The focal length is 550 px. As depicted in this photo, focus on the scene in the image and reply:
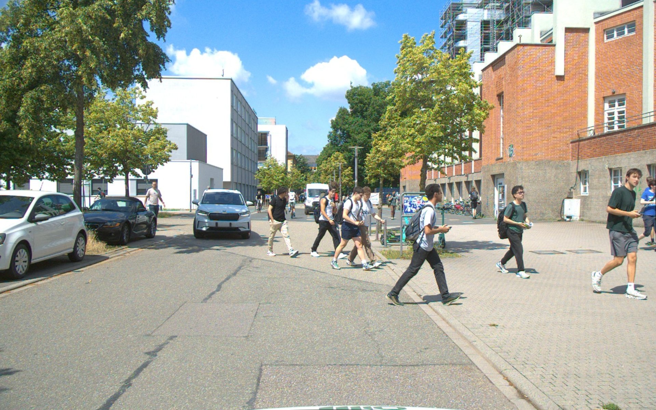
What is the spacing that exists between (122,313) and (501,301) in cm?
548

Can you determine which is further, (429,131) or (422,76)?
(422,76)

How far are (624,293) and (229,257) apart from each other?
29.1ft

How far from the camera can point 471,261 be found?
44.1ft

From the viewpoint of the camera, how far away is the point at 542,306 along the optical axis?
26.0ft

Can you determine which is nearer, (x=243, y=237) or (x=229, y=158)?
(x=243, y=237)

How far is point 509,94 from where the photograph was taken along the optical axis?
30.5 meters

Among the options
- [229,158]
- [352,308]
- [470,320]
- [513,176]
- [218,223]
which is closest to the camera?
[470,320]

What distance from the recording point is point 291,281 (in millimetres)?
10116

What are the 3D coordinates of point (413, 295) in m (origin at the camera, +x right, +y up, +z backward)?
(1.34, -1.49, -9.18)

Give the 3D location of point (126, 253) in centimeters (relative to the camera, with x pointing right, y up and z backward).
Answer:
(-528, -125, -1405)

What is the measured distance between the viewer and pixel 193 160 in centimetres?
5779

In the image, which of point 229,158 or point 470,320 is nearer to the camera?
point 470,320

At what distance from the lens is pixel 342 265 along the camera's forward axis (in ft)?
42.7

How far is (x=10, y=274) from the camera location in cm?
914

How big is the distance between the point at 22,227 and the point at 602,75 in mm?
28363

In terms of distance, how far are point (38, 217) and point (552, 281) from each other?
9445 millimetres

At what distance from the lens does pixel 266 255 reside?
14.7 metres

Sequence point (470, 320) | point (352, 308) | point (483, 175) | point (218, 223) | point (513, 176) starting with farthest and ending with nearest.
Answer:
1. point (483, 175)
2. point (513, 176)
3. point (218, 223)
4. point (352, 308)
5. point (470, 320)

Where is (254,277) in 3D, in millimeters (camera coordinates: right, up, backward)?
(-1531, -1392, -10664)

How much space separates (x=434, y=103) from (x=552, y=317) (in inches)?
333

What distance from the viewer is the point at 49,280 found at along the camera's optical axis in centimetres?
970

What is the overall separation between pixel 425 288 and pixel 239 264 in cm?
463
